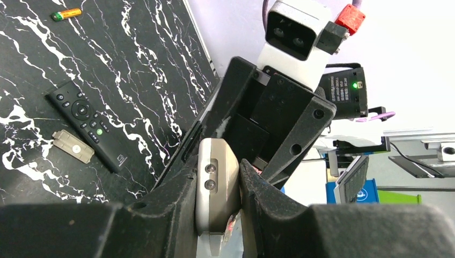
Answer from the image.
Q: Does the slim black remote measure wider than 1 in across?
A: Yes.
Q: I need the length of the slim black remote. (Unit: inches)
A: 5.8
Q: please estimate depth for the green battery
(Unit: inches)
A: 12.5
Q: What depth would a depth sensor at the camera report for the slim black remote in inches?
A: 12.3
